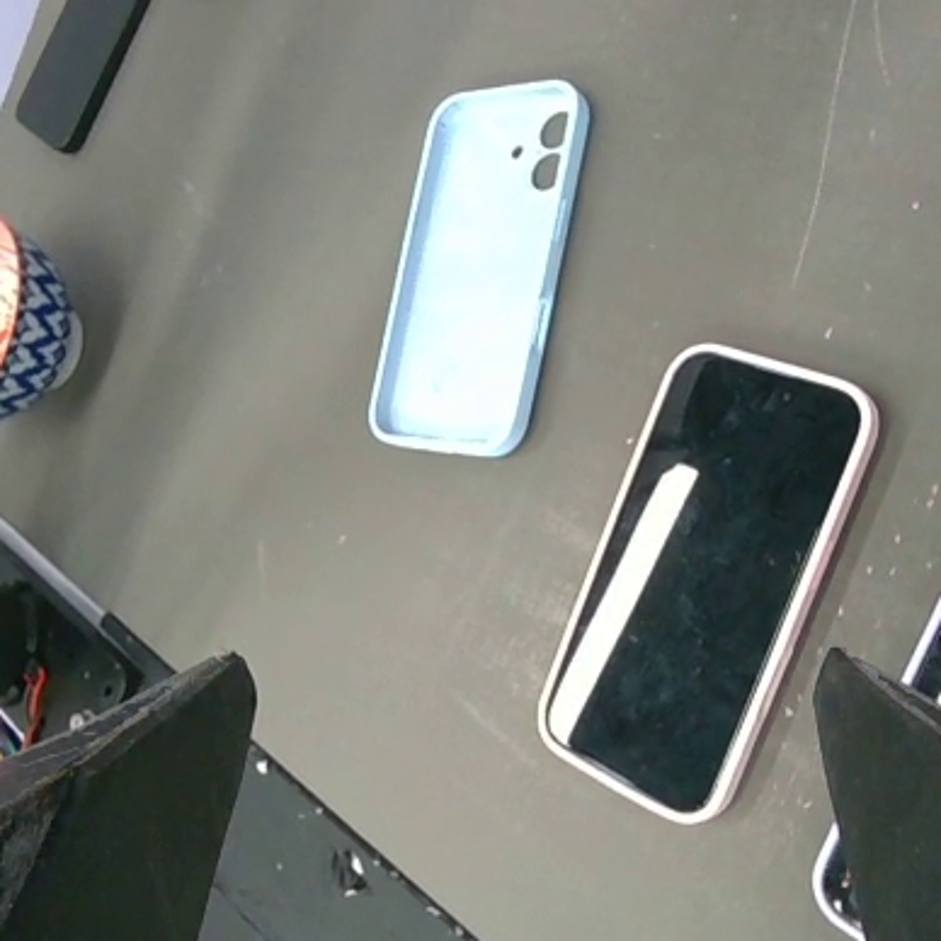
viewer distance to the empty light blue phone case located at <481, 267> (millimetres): 391
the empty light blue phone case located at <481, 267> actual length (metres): 0.16
